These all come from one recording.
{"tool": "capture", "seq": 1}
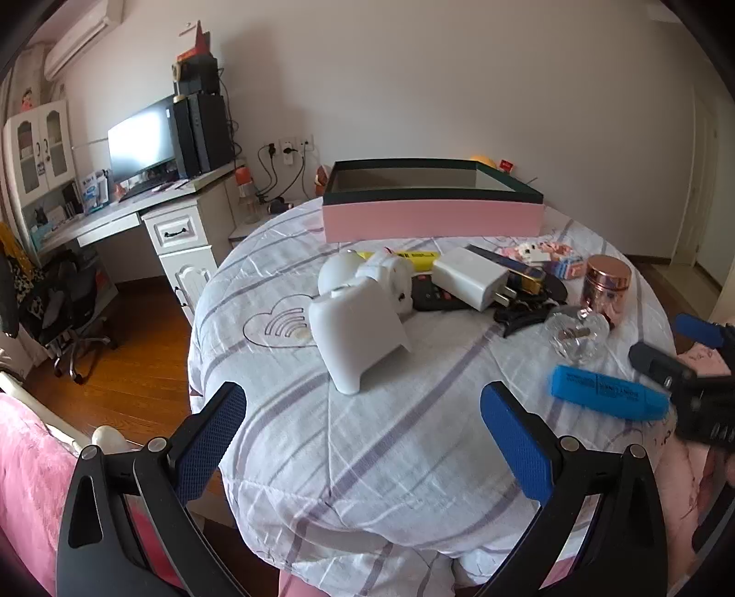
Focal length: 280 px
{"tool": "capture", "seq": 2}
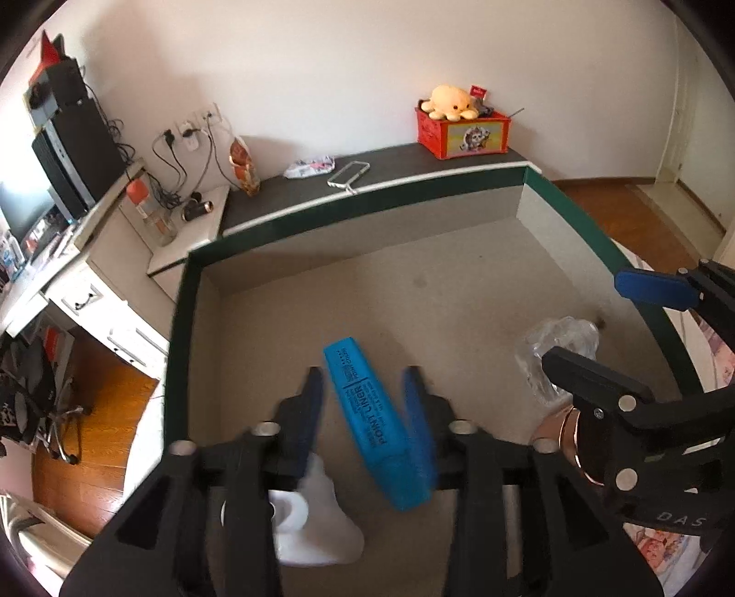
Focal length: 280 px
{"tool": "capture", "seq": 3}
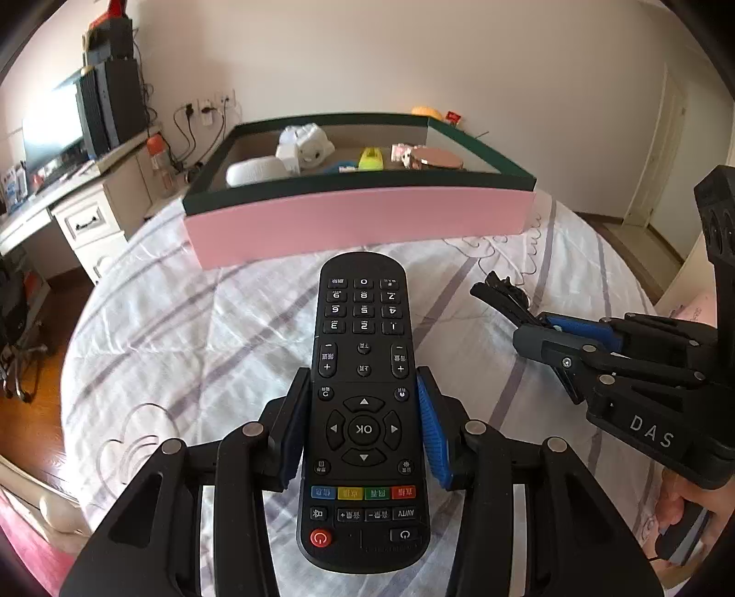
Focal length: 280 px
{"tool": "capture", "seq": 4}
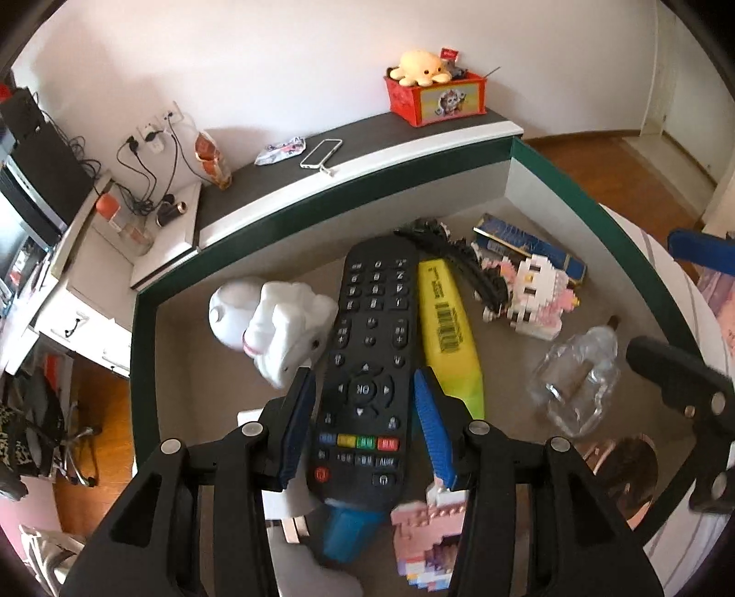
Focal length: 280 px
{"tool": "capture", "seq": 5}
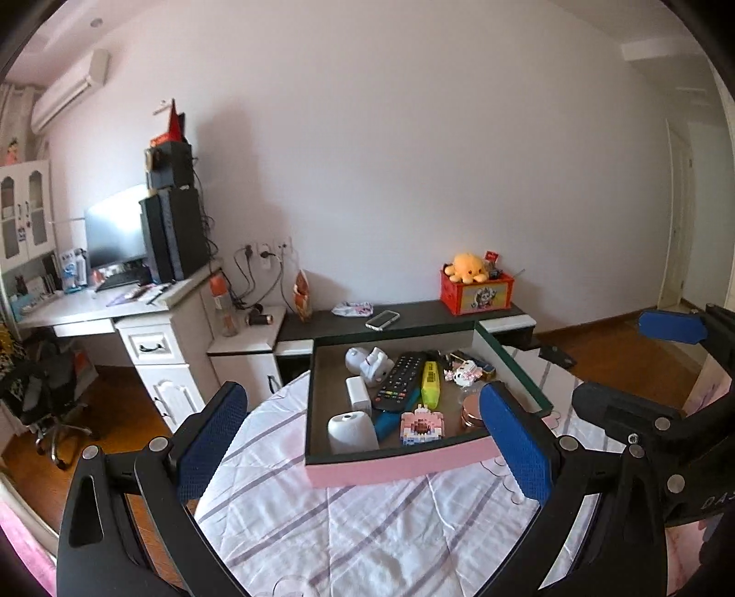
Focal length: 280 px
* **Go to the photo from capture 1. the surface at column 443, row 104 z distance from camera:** 110cm
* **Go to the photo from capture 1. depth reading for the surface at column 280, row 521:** 11cm
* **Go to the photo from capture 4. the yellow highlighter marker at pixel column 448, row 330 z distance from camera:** 13cm
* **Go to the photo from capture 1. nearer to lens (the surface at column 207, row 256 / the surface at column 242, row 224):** the surface at column 207, row 256
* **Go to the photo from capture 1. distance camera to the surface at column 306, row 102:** 109cm
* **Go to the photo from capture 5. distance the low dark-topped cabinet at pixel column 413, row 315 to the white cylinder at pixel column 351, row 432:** 106cm
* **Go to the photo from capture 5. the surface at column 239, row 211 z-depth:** 119cm
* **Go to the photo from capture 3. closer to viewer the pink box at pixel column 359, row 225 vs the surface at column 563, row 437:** the surface at column 563, row 437
